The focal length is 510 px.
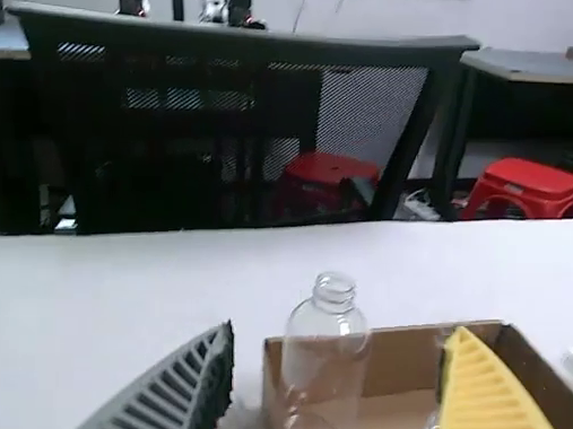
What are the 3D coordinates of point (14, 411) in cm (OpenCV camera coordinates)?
(-16.4, 11.8, 30.1)

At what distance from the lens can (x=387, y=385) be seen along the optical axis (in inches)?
12.41

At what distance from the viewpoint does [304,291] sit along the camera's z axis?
0.42 meters

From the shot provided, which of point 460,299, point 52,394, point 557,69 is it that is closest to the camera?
point 52,394

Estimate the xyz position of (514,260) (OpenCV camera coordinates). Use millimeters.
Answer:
(209, 42, 474)

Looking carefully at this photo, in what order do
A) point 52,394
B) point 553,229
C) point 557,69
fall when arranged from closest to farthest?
1. point 52,394
2. point 553,229
3. point 557,69

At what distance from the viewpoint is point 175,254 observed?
47.4 cm

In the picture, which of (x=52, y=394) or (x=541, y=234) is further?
(x=541, y=234)

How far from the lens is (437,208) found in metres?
2.06

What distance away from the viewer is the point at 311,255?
47.6 cm

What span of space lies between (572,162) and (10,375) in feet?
7.14

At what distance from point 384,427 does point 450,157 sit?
189.9 cm

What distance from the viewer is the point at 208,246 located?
0.49 meters

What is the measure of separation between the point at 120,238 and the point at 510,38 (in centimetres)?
220.8

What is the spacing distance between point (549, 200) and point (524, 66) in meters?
0.53

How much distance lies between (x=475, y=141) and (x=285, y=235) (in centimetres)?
179.1

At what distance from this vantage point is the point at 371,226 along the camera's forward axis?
0.53 meters

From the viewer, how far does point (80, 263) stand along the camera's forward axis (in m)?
0.46

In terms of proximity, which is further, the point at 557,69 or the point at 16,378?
the point at 557,69

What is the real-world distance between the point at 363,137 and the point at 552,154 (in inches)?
70.22

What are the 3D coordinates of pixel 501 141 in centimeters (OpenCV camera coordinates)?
(87.2, -29.5, 211.6)

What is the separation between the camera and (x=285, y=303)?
40.9cm

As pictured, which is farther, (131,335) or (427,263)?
(427,263)
